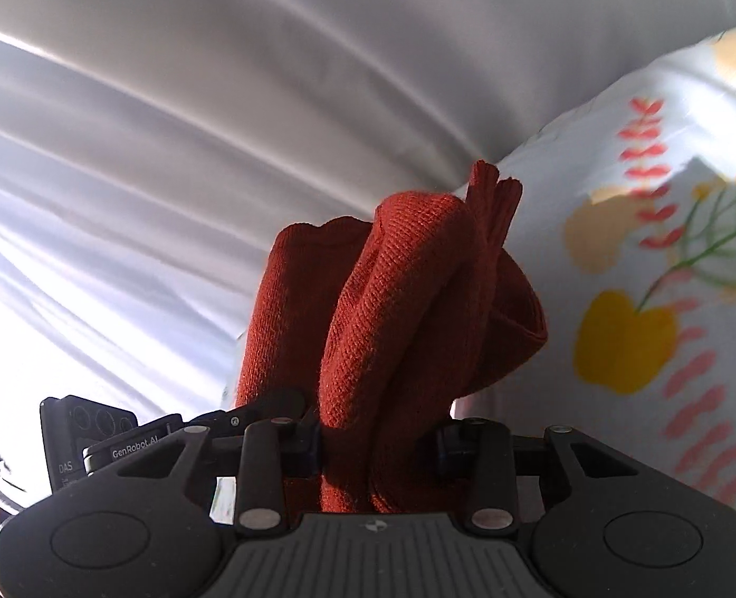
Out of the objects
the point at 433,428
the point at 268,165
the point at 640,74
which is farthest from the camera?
the point at 268,165

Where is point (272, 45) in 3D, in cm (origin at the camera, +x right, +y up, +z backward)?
(-8.7, 22.9, -29.6)

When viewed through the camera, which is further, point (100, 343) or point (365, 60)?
point (100, 343)

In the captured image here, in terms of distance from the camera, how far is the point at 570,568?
41 millimetres

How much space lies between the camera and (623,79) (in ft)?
0.73

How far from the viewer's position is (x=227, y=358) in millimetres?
923

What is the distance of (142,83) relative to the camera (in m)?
0.28

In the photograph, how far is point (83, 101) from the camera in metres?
0.33

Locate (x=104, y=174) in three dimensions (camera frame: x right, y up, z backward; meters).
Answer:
(-0.358, 0.171, -0.429)

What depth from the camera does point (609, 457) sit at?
69 mm

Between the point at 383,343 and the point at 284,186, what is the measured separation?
41.2cm

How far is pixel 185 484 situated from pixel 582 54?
380 mm

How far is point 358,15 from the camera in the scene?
0.26 meters

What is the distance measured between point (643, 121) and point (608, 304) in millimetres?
131

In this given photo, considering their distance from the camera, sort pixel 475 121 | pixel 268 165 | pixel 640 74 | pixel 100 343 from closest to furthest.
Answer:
pixel 640 74, pixel 475 121, pixel 268 165, pixel 100 343

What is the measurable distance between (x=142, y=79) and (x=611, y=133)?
1.291ft

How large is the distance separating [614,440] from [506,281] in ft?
0.34

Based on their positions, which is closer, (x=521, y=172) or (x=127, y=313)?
(x=521, y=172)

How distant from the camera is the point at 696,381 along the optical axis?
0.13m

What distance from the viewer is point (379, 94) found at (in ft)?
1.12

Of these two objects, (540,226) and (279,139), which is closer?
(540,226)

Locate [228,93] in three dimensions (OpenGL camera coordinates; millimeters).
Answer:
(-131, 193, -316)

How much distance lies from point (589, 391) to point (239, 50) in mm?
379
